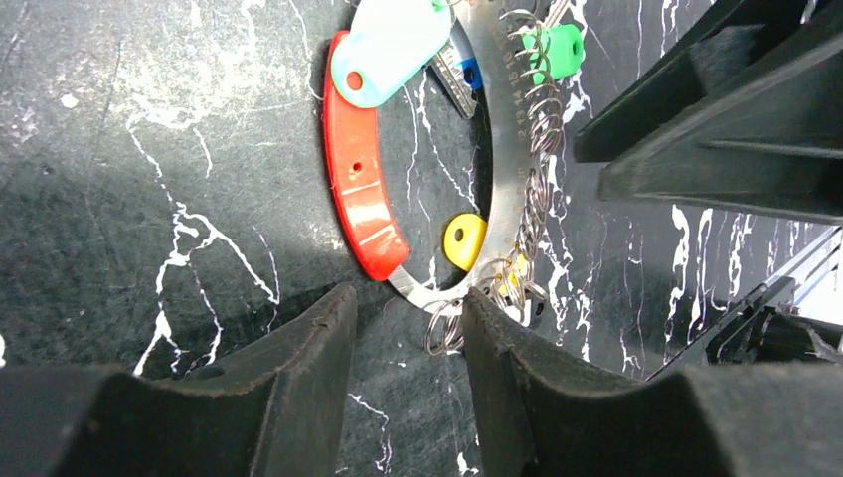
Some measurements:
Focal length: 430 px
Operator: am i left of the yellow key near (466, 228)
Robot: Yes
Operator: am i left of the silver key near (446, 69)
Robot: Yes
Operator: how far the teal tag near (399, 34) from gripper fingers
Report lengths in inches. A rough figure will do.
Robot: 3 in
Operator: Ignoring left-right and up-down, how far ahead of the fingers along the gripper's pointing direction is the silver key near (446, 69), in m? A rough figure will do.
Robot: 0.07 m
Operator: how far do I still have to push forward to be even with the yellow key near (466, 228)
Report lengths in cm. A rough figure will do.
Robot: 4 cm
